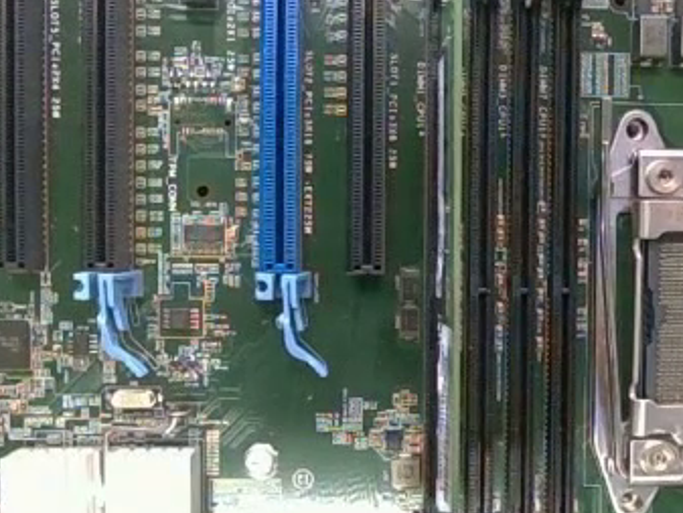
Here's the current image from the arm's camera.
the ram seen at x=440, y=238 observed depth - 0.195 m
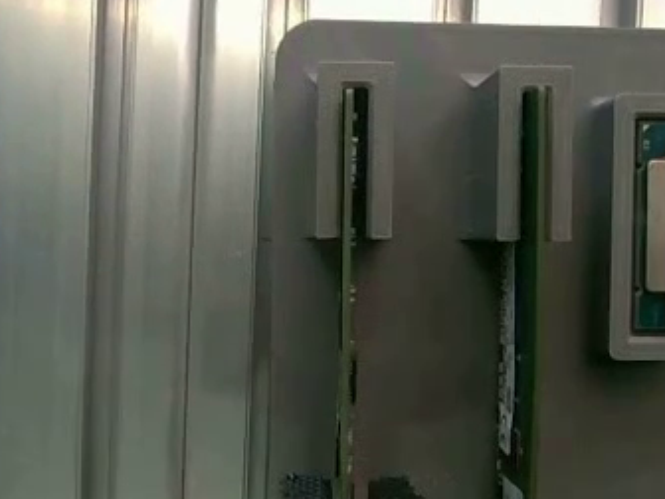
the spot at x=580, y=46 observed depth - 0.181 m
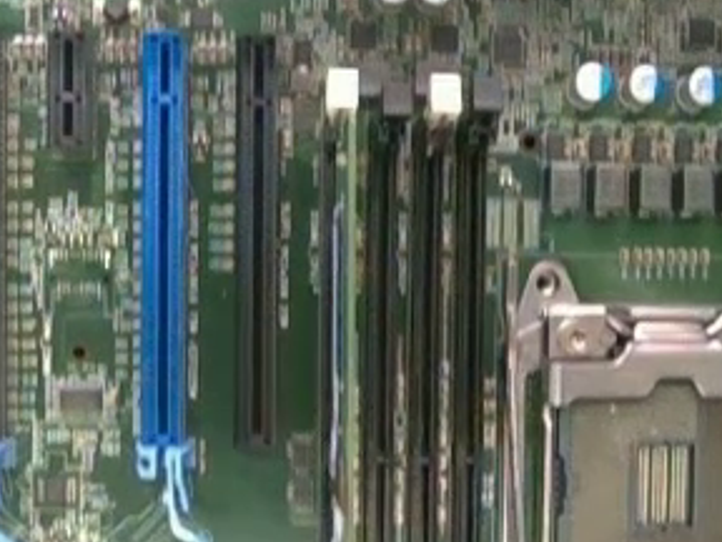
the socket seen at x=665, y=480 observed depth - 0.230 m
